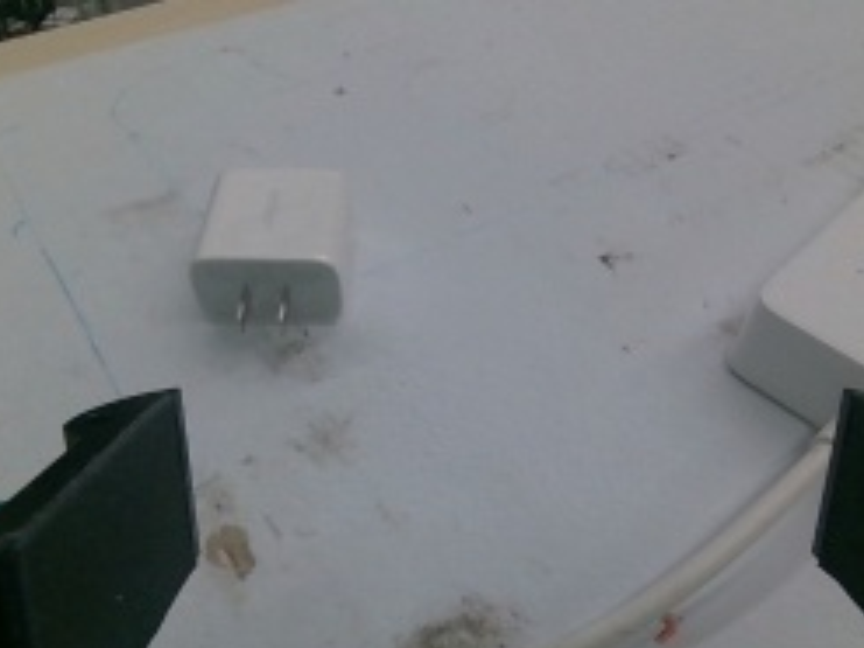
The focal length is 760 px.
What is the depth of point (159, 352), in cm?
24.5
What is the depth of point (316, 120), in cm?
32.8
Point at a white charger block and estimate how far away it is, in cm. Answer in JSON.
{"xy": [274, 253], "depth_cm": 23.3}
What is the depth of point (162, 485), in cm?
9.2
